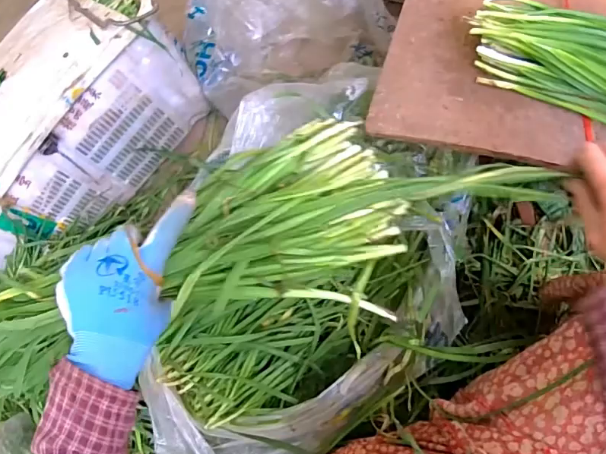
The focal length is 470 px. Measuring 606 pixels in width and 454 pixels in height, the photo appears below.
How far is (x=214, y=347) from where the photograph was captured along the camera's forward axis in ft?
1.943

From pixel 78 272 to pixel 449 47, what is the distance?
17.64 inches

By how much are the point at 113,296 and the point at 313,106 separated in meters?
0.329

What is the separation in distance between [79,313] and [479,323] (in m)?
0.497

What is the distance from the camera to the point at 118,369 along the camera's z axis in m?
0.317

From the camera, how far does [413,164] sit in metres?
0.595

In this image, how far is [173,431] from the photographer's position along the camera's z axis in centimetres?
58.5

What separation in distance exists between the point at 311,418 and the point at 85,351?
34.1cm

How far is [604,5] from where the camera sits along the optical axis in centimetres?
46.8

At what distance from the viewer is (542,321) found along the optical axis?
583mm

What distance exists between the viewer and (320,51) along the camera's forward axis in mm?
996

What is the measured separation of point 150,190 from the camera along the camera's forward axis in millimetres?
1068

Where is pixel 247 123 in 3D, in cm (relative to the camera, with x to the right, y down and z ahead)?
(-7.1, -13.1, 57.5)

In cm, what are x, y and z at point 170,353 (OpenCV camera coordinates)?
(-18.3, 16.8, 60.2)

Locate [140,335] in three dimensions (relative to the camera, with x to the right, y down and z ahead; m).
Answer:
(-0.121, 0.077, 0.324)

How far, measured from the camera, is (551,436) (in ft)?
1.079

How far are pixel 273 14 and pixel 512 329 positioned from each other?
76.3 cm
